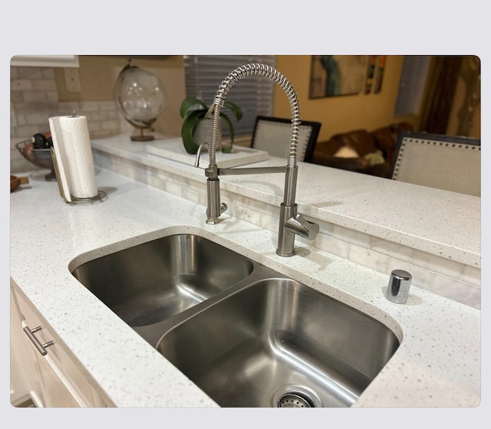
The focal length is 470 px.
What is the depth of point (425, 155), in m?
1.722
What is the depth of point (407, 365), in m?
0.943
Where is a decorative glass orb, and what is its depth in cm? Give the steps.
Location: (139, 98)
Edge pixels: (130, 60), (148, 139)
Apparent span = sqrt((148 - 130)^2 + (139 - 60)^2) = 81 px
True span: about 33.1 cm
Distance = focal length * true span / apparent span = 470 * 33.1 / 81 = 192.1 cm
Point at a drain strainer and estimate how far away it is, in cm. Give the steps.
Location: (295, 397)
Edge pixels: (272, 396), (321, 401)
Apparent span = sqrt((321 - 272)^2 + (401 - 396)^2) = 49 px
True span: about 11.7 cm
Distance = focal length * true span / apparent span = 470 * 11.7 / 49 = 112.2 cm
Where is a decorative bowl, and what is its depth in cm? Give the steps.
Location: (37, 157)
Edge pixels: (20, 142), (55, 174)
Apparent span = sqrt((55 - 20)^2 + (174 - 142)^2) = 47 px
True span: about 17.6 cm
Distance = focal length * true span / apparent span = 470 * 17.6 / 47 = 176.0 cm
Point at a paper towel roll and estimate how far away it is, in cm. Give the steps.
Location: (74, 154)
Edge pixels: (64, 116), (87, 198)
Apparent span = sqrt((87 - 64)^2 + (198 - 116)^2) = 85 px
True span: about 26.8 cm
Distance = focal length * true span / apparent span = 470 * 26.8 / 85 = 148.2 cm
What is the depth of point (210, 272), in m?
1.364
